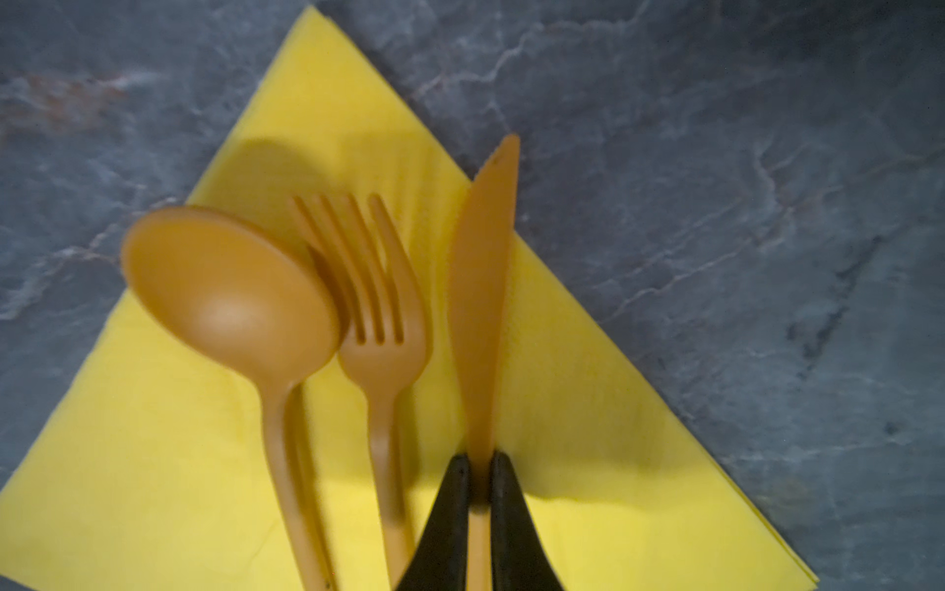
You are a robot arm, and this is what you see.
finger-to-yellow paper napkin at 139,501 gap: 11 centimetres
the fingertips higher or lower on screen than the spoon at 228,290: Lower
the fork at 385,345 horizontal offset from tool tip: Left 2 centimetres
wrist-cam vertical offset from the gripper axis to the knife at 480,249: Up 6 centimetres
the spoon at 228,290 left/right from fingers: Left 5 centimetres
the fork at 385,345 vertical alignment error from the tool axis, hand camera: Up 4 centimetres
